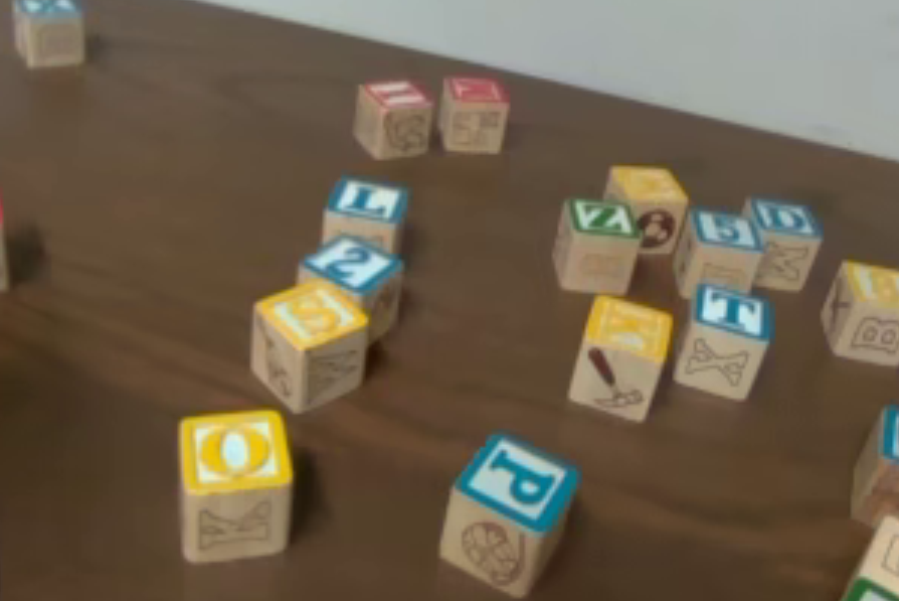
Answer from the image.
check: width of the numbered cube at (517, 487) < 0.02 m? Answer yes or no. no
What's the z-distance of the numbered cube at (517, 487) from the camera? about 0.282 m
